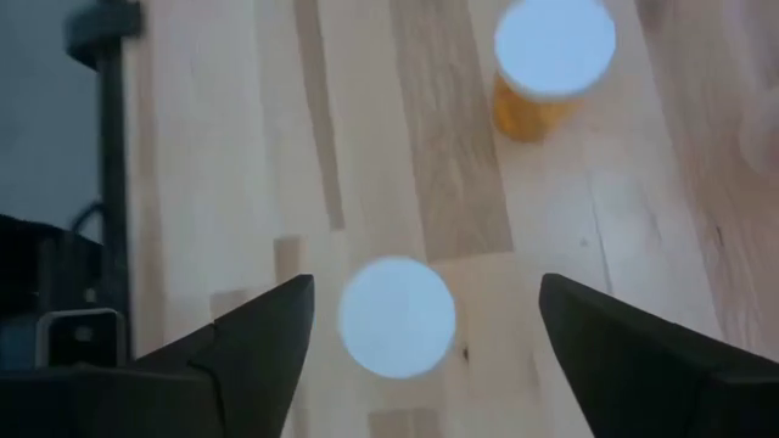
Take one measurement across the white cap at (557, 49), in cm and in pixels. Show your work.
Physical span ≈ 4.4 cm
Endpoints: (496, 49), (615, 49)
Apparent span = 615 - 496 = 119 px
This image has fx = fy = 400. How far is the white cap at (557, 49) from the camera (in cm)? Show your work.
Distance = focal length · physical span / apparent span = 400 · 4.4 / 119 = 14.8 cm
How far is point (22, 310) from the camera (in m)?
0.197
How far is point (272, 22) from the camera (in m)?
0.255
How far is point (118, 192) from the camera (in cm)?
25.7
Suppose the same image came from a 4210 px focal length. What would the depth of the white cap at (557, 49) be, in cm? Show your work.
Distance = focal length · physical span / apparent span = 4210 · 4.4 / 119 = 155.7 cm
